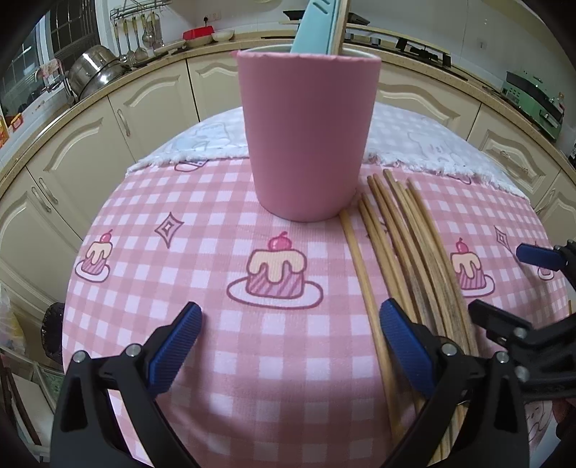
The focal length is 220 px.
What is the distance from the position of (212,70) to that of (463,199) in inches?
41.51

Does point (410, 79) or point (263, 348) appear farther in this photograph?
point (410, 79)

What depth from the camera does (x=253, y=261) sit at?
136mm

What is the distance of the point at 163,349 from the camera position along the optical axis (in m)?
0.070

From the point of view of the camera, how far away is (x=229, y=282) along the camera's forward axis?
128 mm

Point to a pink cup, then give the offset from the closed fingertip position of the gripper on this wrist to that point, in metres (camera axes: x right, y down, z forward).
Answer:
(308, 133), offset (0.009, -0.089, -0.029)

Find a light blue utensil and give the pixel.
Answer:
(319,25)

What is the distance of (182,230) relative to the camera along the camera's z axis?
0.496 ft

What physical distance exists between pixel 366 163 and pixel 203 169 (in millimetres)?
156

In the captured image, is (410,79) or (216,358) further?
(410,79)

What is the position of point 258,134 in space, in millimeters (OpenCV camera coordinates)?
(-18, -59, 113)

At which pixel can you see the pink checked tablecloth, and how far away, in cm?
[223,273], 13.2 cm

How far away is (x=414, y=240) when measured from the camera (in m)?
0.142

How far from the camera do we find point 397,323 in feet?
0.297

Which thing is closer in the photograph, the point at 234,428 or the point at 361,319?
the point at 234,428

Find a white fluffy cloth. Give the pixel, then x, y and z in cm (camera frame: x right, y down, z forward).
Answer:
(432,143), at (18.5, -12.7, 22.6)

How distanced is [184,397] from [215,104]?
113.8 centimetres

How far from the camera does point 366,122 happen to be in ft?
0.359

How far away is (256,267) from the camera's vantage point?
134 millimetres

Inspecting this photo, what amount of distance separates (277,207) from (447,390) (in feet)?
0.460

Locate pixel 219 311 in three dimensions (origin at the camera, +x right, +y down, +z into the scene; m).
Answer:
(-0.041, 0.041, 0.118)
